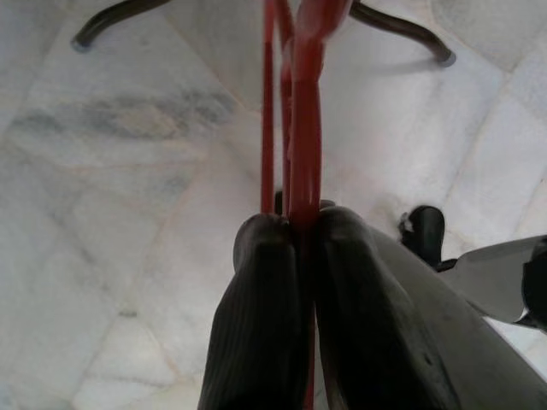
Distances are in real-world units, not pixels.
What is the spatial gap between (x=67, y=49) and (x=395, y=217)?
63.0cm

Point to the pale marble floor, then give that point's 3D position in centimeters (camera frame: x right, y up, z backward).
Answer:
[128, 196], at (-25.7, 1.3, -60.8)

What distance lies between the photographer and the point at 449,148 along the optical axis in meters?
0.60

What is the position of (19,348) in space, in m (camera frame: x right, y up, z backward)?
(-0.472, -0.267, -0.637)

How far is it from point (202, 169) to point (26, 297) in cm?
39.9

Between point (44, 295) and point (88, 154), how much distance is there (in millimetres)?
272

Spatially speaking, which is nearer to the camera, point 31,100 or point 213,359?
point 213,359

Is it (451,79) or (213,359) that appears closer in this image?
(213,359)

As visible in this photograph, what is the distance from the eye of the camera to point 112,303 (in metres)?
0.63

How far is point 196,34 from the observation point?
1.912 ft

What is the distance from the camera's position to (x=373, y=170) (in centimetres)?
60.0

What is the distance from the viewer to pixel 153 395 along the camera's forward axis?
645 millimetres

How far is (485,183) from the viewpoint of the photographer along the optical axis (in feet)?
1.99

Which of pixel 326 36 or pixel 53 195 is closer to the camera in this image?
pixel 326 36

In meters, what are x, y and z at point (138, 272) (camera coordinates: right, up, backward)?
(-0.246, -0.123, -0.621)

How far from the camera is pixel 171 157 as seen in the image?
1.971 feet

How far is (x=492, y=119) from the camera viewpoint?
0.60 meters

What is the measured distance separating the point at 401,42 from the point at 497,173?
0.935ft
